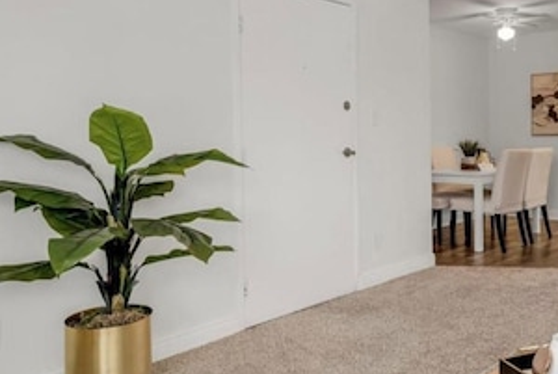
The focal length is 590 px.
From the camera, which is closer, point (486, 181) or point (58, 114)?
point (58, 114)

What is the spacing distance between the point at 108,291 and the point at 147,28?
1.21 meters

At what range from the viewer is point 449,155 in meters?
5.91

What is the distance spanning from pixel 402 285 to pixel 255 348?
4.50 feet

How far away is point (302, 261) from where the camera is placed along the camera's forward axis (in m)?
3.59

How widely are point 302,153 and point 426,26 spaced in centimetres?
164

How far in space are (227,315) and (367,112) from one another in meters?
1.62

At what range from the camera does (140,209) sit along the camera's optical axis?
111 inches

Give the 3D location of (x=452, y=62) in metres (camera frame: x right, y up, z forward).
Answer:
(2.03, 1.45, 6.57)

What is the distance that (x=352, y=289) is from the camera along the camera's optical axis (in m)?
3.88

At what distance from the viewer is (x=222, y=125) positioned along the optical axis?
3120 mm

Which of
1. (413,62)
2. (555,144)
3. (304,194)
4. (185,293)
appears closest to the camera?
(185,293)

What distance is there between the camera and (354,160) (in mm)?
3857

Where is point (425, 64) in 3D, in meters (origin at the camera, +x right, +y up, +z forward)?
(1.13, 0.94, 4.36)

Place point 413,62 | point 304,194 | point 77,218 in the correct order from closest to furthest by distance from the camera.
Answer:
1. point 77,218
2. point 304,194
3. point 413,62

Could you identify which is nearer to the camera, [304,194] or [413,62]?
[304,194]

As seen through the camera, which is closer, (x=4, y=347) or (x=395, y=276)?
(x=4, y=347)

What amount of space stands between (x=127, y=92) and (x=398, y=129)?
209 centimetres

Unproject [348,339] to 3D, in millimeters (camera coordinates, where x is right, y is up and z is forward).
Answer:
(364, -763, 2990)

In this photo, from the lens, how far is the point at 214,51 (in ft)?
10.1

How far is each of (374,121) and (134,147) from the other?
2167 millimetres

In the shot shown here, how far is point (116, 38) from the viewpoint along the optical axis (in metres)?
2.72

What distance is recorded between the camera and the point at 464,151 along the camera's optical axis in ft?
19.5
